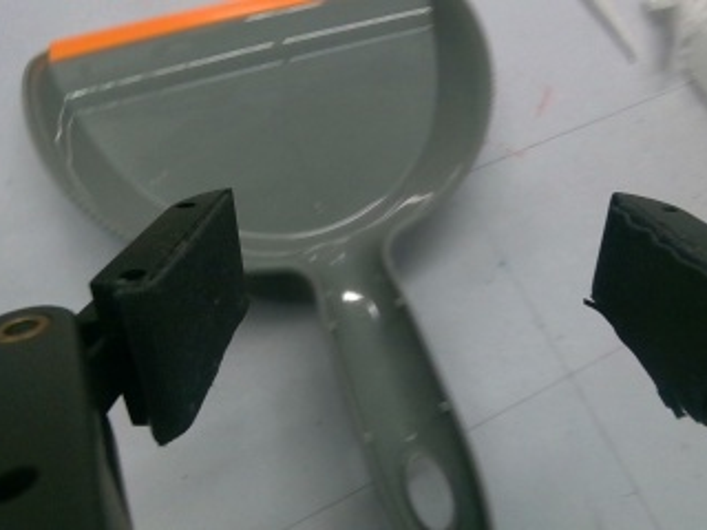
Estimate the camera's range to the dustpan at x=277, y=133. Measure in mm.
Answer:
205 millimetres.
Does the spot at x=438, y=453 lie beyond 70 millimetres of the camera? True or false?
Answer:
True.
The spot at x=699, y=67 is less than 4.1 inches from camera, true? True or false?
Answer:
False.
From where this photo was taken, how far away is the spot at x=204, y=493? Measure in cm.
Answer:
15.8 centimetres.
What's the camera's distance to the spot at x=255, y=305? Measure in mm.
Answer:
179 millimetres.
